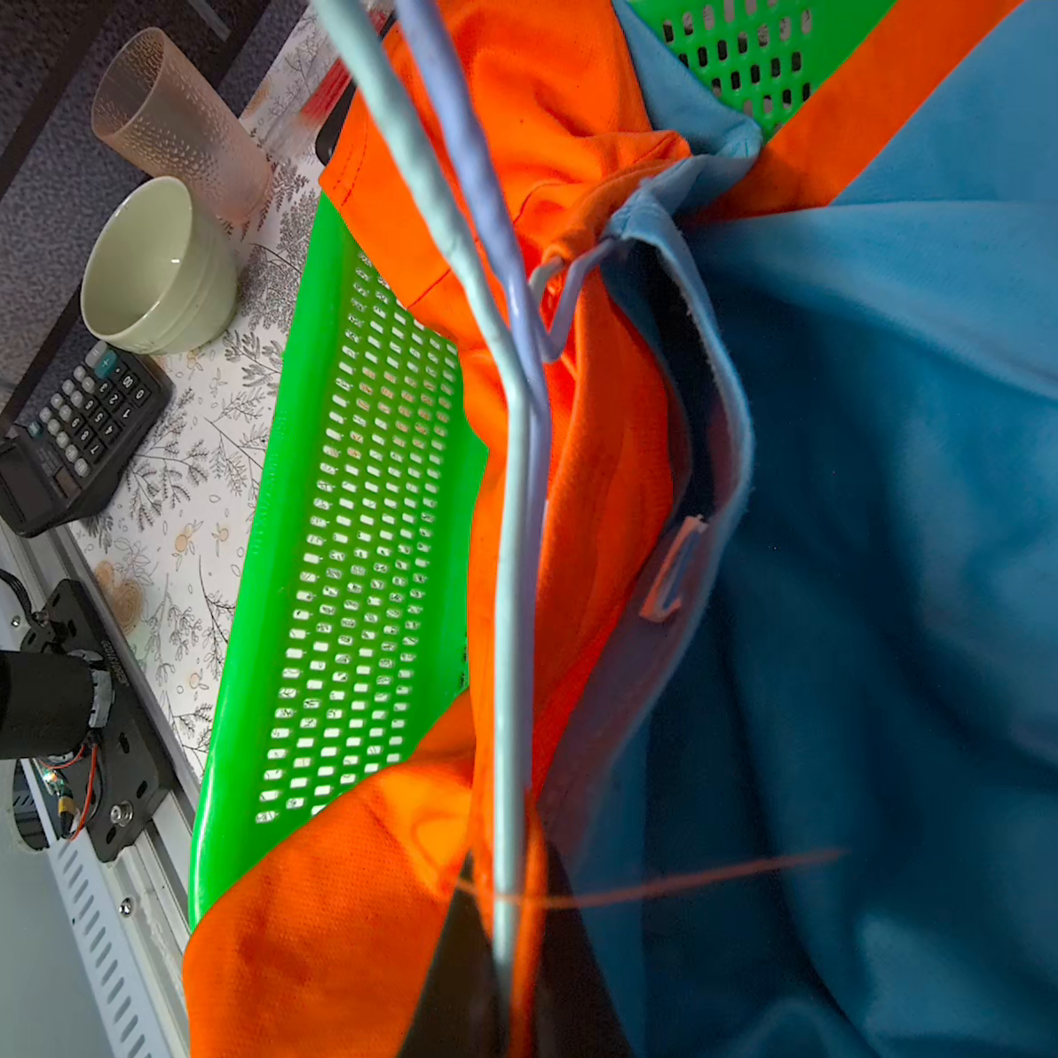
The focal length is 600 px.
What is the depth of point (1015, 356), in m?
0.13
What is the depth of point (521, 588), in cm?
8.1
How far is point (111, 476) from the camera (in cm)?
45.3
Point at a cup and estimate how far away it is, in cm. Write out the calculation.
Position in the image: (162, 120)
Edge pixels: (146, 171), (219, 98)
Size in pixels = sqrt((219 - 146)^2 + (171 - 98)^2) = 103 px
Real size: about 6.9 cm
Distance = focal length * real size / size in pixels = 600 * 6.9 / 103 = 40.2 cm
